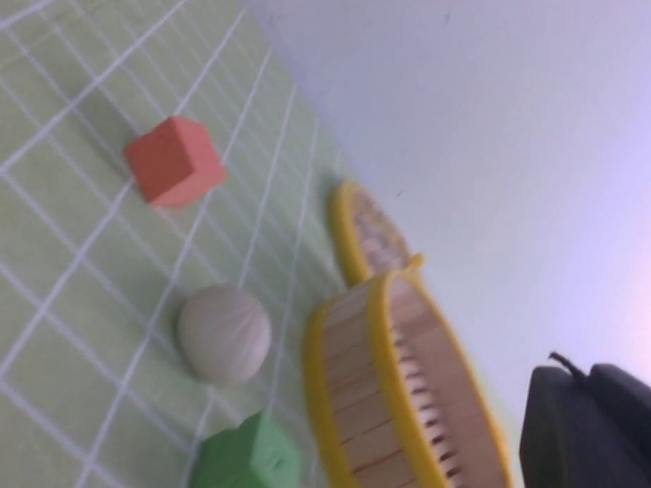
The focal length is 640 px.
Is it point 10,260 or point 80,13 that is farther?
point 80,13

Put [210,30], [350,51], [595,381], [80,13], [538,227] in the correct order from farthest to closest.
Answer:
[538,227] > [350,51] > [210,30] > [80,13] > [595,381]

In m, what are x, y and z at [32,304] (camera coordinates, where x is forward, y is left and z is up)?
(0.253, 0.115, -0.024)

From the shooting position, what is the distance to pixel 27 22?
0.34m

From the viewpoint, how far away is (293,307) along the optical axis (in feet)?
1.54

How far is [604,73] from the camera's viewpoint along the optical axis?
73.2cm

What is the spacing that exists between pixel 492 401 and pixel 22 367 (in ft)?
2.83

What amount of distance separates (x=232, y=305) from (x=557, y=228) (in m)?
0.63

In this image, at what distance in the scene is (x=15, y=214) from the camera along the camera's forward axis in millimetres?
267

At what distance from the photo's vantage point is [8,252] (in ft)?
0.83

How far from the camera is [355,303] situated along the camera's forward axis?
45.5cm

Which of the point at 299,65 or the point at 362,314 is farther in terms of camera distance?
the point at 299,65

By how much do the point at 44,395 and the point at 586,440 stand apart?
208 mm

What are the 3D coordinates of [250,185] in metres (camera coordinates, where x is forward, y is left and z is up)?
(0.504, 0.059, 0.047)

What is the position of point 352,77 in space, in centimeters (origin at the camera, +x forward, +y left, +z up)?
(74.3, -3.1, 19.4)

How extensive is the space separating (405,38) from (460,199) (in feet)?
0.72

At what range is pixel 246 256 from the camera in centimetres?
44.0

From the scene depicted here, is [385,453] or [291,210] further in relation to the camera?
[291,210]

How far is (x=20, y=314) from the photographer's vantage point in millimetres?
245

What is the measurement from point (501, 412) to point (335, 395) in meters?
0.67

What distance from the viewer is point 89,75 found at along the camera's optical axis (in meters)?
0.37

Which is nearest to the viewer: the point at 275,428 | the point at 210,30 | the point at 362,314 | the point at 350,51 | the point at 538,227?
the point at 275,428

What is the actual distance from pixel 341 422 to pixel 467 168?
0.48 meters
